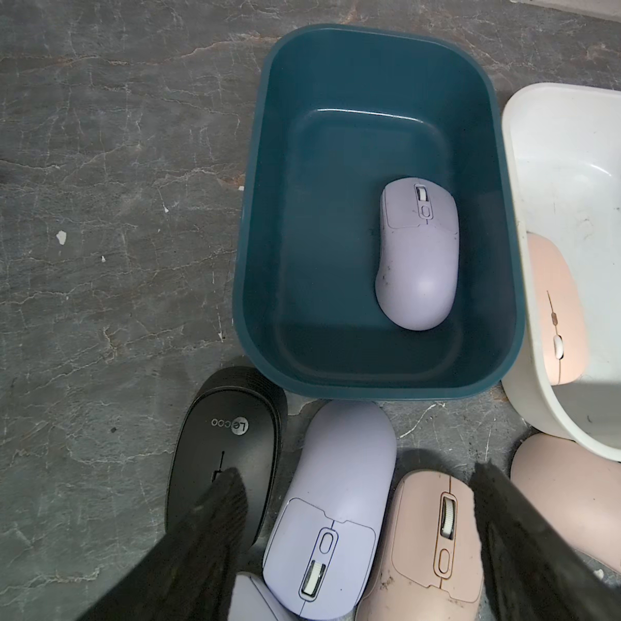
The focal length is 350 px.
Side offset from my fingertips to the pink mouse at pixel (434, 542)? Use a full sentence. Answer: The arm's lateral step to align the jaws with the pink mouse at pixel (434, 542) is 4 cm to the right.
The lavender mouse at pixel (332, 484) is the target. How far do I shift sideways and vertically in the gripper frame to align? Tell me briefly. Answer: Go 2 cm to the left and 9 cm down.
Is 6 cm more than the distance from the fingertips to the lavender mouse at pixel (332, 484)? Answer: no
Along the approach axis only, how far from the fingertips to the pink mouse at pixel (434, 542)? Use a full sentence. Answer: Measured along the approach axis, the fingertips are short of the pink mouse at pixel (434, 542) by 5 cm.
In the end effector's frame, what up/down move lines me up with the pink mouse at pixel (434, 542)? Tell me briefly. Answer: Move the gripper 11 cm down.
